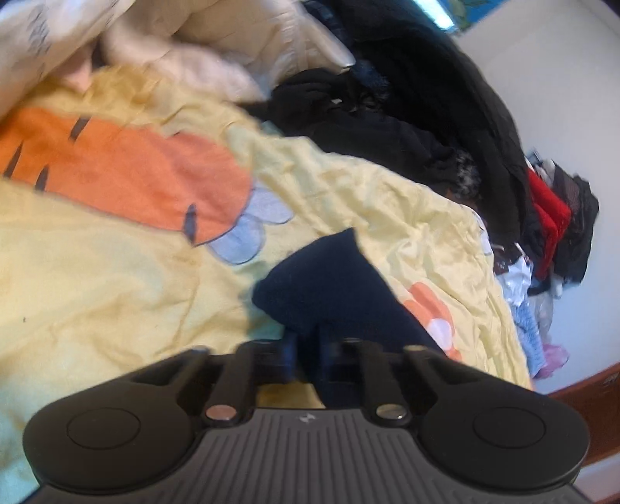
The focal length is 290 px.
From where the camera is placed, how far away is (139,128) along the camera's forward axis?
0.142 m

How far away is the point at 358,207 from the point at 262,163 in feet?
0.277

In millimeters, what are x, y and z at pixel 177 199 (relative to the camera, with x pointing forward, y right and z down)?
(139, -68, -30)

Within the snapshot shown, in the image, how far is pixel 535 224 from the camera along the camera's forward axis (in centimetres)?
111.3

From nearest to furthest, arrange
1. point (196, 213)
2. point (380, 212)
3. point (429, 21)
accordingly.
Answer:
1. point (196, 213)
2. point (380, 212)
3. point (429, 21)

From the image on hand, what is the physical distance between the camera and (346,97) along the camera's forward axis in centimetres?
28.0

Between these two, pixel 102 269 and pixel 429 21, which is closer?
pixel 102 269

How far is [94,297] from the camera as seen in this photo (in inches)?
3.57

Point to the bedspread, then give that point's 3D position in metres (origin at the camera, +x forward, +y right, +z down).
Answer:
(96, 295), at (0.092, -0.083, 0.015)

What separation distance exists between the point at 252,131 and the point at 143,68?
10.7cm

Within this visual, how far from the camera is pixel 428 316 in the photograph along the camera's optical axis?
223mm

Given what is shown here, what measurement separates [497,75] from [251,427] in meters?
2.872

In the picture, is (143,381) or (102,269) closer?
(143,381)

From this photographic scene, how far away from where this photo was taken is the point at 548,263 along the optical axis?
1.201 m

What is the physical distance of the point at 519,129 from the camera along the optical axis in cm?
168.5

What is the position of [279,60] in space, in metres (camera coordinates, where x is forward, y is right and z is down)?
(0.245, -0.029, -0.200)

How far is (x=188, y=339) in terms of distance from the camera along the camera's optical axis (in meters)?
0.109

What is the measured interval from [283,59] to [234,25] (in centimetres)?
6.6

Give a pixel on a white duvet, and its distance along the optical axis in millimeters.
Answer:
(194, 50), 209 millimeters
